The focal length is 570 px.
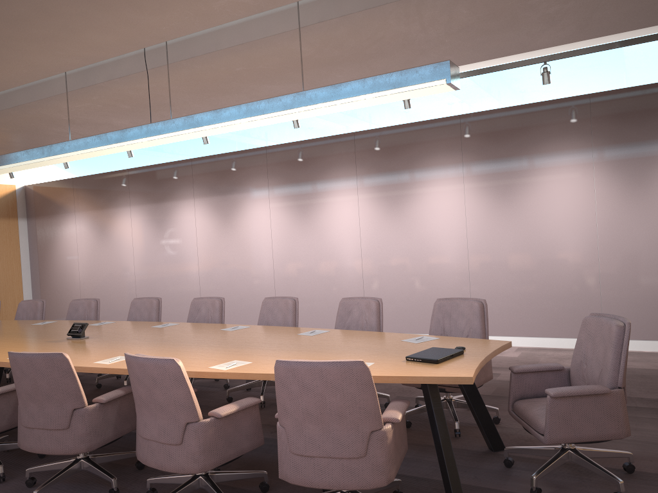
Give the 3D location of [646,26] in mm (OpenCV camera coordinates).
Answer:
(2603, -1803, 4668)

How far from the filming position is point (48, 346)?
4.85 m

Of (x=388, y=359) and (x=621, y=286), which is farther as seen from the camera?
(x=621, y=286)

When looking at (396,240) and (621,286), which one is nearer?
(621,286)

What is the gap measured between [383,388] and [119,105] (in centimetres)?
409

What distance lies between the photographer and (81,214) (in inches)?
440

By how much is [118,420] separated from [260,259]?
5554mm

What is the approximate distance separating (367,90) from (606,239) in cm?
440

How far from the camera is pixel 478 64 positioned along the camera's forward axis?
748 cm

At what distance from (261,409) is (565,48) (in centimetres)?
560

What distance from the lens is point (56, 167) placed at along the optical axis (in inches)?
472

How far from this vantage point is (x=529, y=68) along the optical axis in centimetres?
735

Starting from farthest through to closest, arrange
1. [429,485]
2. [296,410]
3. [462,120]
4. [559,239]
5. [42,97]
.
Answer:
1. [462,120]
2. [559,239]
3. [42,97]
4. [429,485]
5. [296,410]

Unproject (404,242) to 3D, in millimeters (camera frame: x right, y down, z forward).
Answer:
(1051, -49, 7931)

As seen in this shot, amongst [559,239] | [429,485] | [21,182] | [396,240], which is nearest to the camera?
[429,485]

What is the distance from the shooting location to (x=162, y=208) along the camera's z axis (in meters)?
10.1

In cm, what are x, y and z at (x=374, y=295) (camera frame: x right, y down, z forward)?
(65, 71, 819)

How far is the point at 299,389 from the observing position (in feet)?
8.94

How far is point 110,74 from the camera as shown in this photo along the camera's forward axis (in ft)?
17.1

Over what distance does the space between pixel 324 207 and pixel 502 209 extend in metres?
2.62

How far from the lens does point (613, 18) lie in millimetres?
4430

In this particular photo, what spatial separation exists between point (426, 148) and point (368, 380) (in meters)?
5.53

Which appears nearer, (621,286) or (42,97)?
(42,97)
